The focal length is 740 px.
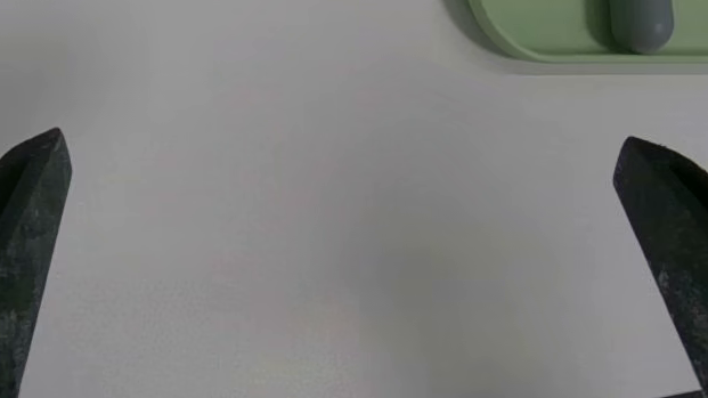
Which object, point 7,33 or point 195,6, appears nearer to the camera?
point 7,33

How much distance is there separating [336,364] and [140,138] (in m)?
0.106

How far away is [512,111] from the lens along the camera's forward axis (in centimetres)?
29.6

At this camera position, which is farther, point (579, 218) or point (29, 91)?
point (579, 218)

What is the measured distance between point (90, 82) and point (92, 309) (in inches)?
2.91

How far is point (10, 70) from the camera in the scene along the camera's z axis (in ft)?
0.726

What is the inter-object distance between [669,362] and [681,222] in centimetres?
24.8

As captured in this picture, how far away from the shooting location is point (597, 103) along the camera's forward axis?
0.313 meters

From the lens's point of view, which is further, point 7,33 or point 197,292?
point 197,292

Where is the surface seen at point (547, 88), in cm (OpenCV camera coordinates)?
(7.7, -4.5, 30.3)

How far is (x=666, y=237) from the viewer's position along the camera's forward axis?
114 millimetres

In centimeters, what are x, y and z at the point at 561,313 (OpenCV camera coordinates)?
(8.3, 4.6, 30.7)

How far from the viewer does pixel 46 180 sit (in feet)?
0.348

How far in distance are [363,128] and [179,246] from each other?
0.259ft

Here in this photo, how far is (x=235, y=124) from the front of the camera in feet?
0.823

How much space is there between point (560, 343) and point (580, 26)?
5.05 inches

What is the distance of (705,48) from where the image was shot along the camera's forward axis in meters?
0.332

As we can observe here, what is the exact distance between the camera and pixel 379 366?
27.5 cm

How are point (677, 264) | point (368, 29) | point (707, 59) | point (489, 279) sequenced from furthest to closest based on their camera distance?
point (707, 59), point (489, 279), point (368, 29), point (677, 264)

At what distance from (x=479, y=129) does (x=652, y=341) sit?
12.3 centimetres

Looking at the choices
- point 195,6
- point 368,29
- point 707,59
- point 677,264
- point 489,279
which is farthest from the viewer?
point 707,59

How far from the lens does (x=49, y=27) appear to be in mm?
226

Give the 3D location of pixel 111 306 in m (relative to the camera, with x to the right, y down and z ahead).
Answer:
(-0.080, 0.035, 0.236)
